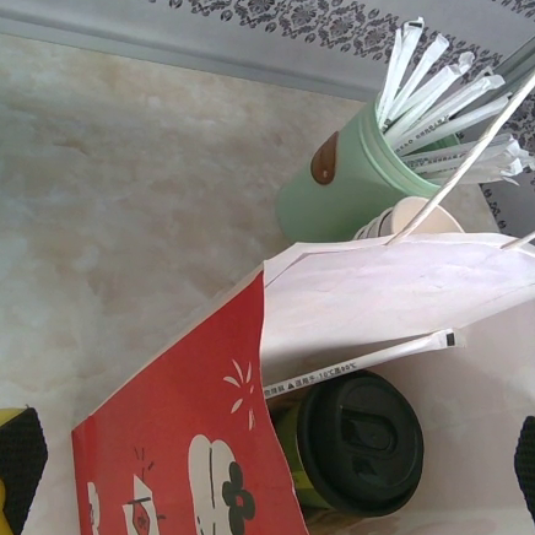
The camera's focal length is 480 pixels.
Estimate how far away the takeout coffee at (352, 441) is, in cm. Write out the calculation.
Real size ≈ 8.1 cm
Opposite edges: (331, 380), (378, 515)
Size in pixels = √((378 - 331)² + (515 - 380)²) = 143 px
Distance = focal length × real size / size in pixels = 480 × 8.1 / 143 = 27.2 cm
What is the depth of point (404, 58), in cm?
38.5
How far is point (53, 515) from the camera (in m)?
0.30
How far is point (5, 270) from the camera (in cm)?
34.3
